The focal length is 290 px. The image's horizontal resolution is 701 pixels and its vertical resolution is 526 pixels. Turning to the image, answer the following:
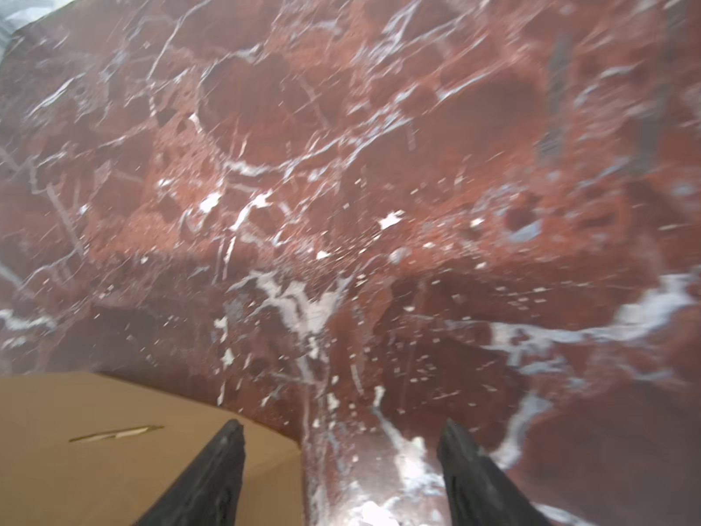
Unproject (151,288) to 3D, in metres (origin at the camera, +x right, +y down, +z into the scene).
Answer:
(-0.170, 0.020, 0.244)

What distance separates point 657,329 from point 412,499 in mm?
138

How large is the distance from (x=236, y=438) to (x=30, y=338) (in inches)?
13.42

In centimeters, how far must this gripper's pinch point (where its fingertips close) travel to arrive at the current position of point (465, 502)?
3.9

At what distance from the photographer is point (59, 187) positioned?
33.0 centimetres

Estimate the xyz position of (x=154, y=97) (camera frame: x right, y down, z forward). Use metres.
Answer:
(-0.216, -0.171, 0.317)

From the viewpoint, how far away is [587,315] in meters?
0.151

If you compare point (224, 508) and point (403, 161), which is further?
point (403, 161)

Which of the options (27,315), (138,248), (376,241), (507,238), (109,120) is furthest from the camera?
(109,120)

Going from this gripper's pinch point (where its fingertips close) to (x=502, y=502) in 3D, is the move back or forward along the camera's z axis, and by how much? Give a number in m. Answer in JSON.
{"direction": "back", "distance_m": 0.031}

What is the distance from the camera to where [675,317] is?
14.2cm

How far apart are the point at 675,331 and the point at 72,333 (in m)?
0.420

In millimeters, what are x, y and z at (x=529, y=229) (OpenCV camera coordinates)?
(99, -17, 169)

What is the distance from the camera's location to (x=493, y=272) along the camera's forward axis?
0.169m

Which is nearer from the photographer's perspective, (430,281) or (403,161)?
(430,281)

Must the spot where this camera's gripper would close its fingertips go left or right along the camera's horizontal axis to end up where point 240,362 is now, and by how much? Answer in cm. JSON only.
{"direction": "left", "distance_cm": 7.1}

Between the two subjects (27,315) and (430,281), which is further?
(27,315)

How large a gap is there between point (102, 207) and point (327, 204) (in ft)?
0.834

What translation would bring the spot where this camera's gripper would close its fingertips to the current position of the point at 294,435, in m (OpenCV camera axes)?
(-0.029, 0.046, 0.083)

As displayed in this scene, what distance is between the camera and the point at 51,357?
0.260 metres

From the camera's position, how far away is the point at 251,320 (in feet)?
0.680

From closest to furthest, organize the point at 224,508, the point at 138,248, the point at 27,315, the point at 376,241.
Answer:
the point at 224,508
the point at 376,241
the point at 138,248
the point at 27,315

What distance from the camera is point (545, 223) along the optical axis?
16.8 cm

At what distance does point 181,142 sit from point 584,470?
364mm

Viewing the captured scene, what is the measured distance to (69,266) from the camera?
0.942 feet

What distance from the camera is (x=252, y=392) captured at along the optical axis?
19.2 centimetres

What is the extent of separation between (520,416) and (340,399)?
9.3 cm
